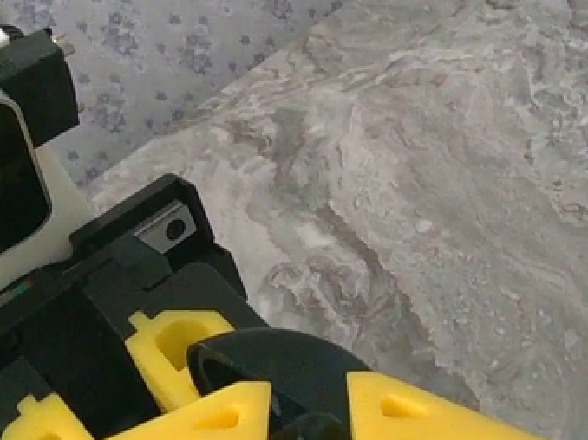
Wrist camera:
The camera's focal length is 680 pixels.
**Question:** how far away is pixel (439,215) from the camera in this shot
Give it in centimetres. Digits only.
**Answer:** 43.6

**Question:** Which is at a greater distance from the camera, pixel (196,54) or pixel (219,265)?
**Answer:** pixel (196,54)

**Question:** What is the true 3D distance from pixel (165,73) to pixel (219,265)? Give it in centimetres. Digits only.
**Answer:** 59.1

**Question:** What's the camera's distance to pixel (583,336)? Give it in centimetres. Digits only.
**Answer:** 33.1

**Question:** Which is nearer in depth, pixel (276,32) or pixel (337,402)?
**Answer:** pixel (337,402)

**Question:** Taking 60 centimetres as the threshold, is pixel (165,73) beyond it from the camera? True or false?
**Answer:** true

